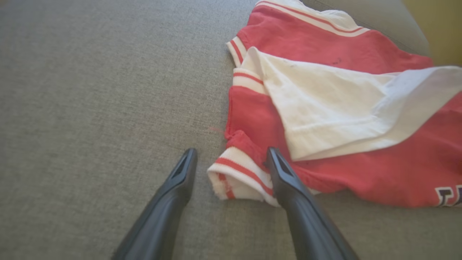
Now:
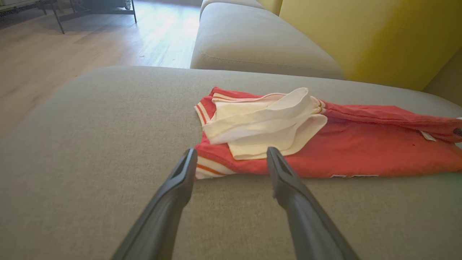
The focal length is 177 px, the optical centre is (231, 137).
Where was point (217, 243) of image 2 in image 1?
out of view
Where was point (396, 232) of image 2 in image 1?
out of view
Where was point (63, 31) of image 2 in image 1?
out of view
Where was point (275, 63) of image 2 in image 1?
[362, 19]
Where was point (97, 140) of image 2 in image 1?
[112, 73]
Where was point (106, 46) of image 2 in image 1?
out of view
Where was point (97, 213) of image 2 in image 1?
[102, 237]
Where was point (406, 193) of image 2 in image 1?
out of view
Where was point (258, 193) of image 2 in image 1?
[377, 248]
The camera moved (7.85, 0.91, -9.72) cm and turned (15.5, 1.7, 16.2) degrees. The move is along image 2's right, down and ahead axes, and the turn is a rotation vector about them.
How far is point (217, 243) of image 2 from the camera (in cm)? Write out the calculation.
Same point in image 1: out of view, so can't triangulate
Depth by eye ≈ 15.3 cm
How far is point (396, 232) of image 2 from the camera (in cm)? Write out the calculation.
Same point in image 1: out of view, so can't triangulate
Depth by eye ≈ 17.7 cm
